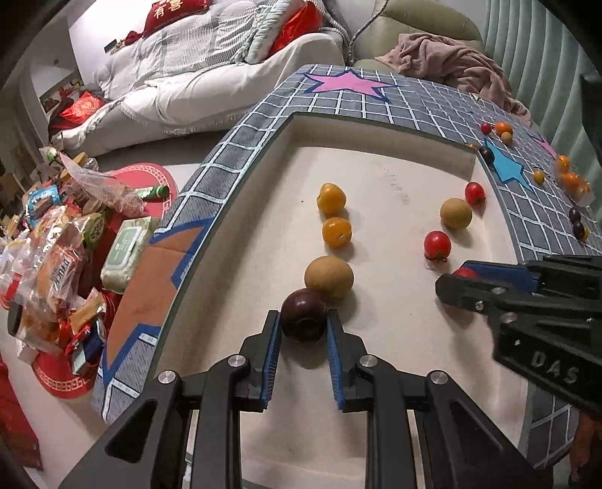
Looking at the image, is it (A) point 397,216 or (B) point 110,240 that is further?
(B) point 110,240

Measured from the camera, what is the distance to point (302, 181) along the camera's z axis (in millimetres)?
197

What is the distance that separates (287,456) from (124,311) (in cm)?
15.2

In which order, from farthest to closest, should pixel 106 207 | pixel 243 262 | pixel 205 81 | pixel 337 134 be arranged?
pixel 205 81, pixel 106 207, pixel 337 134, pixel 243 262

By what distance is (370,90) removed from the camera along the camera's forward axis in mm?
349

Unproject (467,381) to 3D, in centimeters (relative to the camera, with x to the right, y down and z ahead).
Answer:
(10.3, 7.9, 10.4)

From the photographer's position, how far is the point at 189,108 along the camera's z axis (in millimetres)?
912

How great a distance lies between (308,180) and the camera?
19.7 cm

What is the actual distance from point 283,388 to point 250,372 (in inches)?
1.89

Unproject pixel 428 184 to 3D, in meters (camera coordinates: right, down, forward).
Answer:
(0.119, -0.069, 0.192)

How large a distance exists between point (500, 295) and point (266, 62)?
3.614 feet

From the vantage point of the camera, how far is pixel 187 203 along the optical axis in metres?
0.184

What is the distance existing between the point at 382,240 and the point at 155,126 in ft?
4.920

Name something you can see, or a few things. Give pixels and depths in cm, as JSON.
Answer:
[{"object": "white tray", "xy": [376, 180], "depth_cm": 19.4}, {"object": "tan fruit", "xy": [329, 277], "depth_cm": 12.2}, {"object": "dark plum", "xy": [303, 315], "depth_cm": 11.0}]

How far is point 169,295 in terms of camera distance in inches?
5.68

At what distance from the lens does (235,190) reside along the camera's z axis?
5.94 inches

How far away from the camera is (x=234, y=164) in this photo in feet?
0.720

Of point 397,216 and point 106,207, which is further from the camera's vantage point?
point 106,207
